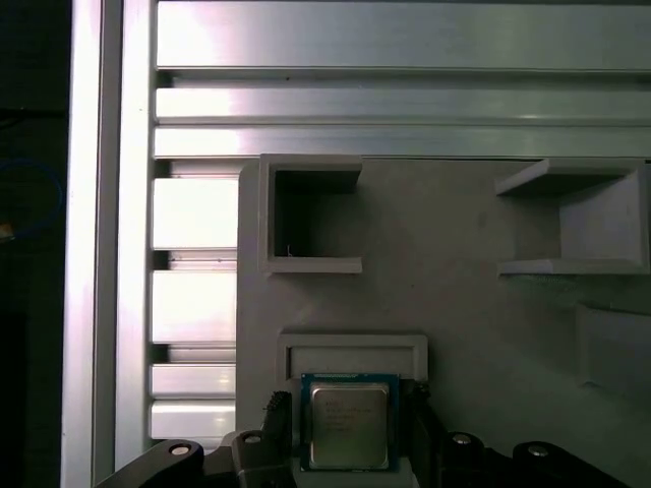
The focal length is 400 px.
[request] What's the z-distance of the spot at (224, 253) from the camera? Report lengths in centimeters.
[reply] about 17.6 cm
[request] Need to know the nearer one: the spot at (26, 453) or the spot at (560, 355).
[reply] the spot at (560, 355)
[request] How far does the spot at (533, 404) lie from the point of view of this shot? Report lengths in centimeters.
[reply] about 16.5 cm
[request] whether the spot at (364, 73) is farther from the viewer than the spot at (44, 417)
Write 1 for yes and 0 for no.
[reply] 0
[request] How far off is the spot at (435, 277) from whoever took this picture? Report lengths in centimeters.
[reply] about 16.7 cm
[request] The spot at (533, 404) to the spot at (560, 355), how far? Report lengths in centimeters.
[reply] about 2.3 cm
